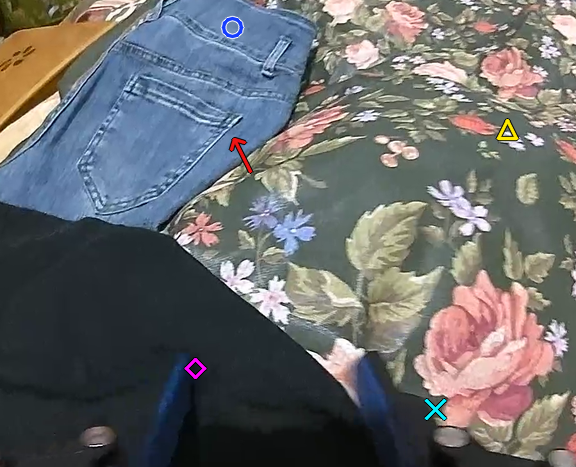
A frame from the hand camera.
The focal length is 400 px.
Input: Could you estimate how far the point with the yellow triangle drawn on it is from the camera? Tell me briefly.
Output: About 17.9 cm.
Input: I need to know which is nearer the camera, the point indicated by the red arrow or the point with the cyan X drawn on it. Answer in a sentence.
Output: The point with the cyan X drawn on it, I think.
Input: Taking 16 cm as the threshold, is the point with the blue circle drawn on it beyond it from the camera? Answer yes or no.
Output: yes
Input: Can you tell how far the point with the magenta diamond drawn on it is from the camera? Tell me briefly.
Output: 10.7 cm from the camera.
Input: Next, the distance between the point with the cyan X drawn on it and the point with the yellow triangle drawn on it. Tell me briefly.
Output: About 14.4 cm.
